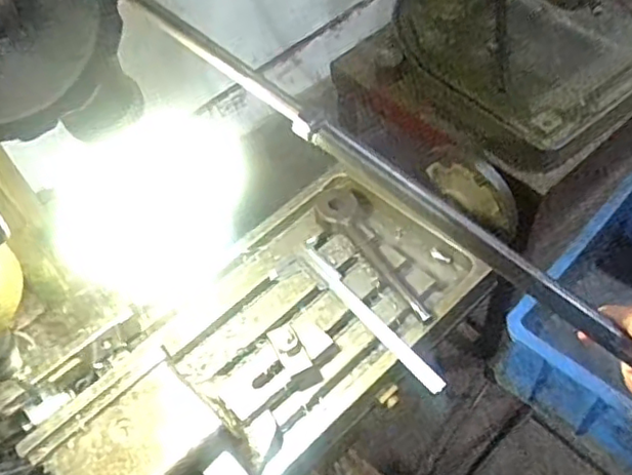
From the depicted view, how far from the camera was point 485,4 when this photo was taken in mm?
1152

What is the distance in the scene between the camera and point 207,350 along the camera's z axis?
676mm

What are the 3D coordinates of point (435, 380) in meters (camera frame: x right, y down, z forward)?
(0.118, 0.141, 0.624)

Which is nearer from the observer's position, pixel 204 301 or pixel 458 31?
pixel 204 301

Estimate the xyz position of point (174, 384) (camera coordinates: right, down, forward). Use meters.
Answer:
(-0.116, 0.122, 0.532)

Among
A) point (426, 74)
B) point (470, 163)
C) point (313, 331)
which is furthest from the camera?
point (426, 74)

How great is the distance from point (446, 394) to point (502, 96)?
2.247ft

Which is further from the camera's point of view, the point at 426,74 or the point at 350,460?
the point at 426,74

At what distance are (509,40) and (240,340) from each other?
76.3cm

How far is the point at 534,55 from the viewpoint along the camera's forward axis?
1.125 m

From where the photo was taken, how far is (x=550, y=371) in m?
0.688

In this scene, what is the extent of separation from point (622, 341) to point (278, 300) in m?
0.411

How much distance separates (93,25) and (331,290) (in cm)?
46.6

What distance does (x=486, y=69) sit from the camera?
112.3 cm

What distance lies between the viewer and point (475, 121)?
110.9 centimetres

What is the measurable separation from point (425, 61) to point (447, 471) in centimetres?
83.8

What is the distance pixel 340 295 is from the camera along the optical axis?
69.7 centimetres

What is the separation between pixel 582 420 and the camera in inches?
27.85

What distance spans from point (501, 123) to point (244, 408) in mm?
692

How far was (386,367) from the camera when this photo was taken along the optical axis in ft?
2.109

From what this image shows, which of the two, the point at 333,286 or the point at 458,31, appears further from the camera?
the point at 458,31

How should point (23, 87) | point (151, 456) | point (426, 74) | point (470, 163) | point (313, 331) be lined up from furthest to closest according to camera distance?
point (426, 74) > point (470, 163) > point (313, 331) > point (151, 456) > point (23, 87)

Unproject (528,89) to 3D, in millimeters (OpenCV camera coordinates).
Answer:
(352, -241, 1089)
